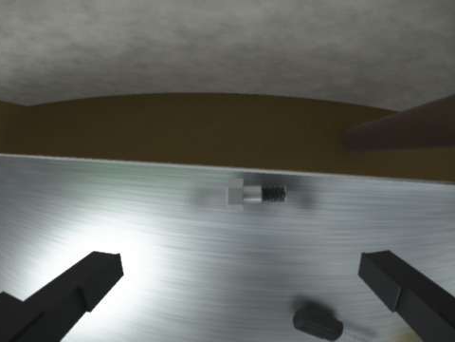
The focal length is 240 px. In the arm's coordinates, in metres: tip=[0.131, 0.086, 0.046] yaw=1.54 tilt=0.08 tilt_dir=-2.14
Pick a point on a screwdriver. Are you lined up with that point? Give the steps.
Screwdriver: at (321, 325)
Spot straight below the gripper: (247, 224)
Gap right in the image ≈ 0.059 m
Gap up in the image ≈ -0.080 m
Image right, in the arm's axes = (cos(yaw), sin(yaw)) = (cos(1.54), sin(1.54)) = (0.031, 1.000)
Image up, in the arm's axes = (-sin(yaw), cos(yaw)) = (-1.000, 0.031)
Move = gap right × image right + gap up × image up = 0.059 × (0.031, 1.000) + (-0.080) × (-1.000, 0.031) = (0.082, 0.057) m
Goal = tip + move = (0.131, 0.086) + (0.082, 0.057) = (0.213, 0.143) m
Length of the move = √(0.082² + 0.057²) = 0.100 m
Lined up (within 0.02 m)? 0.100 ≥ 0.02, so no
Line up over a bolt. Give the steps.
Bolt: at (251, 194)
Spot straight below the gripper: (247, 224)
Gap right in the image ≈ 0.002 m
Gap up in the image ≈ 0.024 m
Image right, in the arm's axes = (cos(yaw), sin(yaw)) = (cos(1.54), sin(1.54)) = (0.031, 1.000)
Image up, in the arm's axes = (-sin(yaw), cos(yaw)) = (-1.000, 0.031)
Move = gap right × image right + gap up × image up = 0.002 × (0.031, 1.000) + 0.024 × (-1.000, 0.031) = (-0.024, 0.003) m
Goal = tip + move = (0.131, 0.086) + (-0.024, 0.003) = (0.107, 0.089) m
Length of the move = √((-0.024)² + 0.003²) = 0.024 m
Already lined up (within 0.02 m)? 0.024 ≥ 0.02, so no
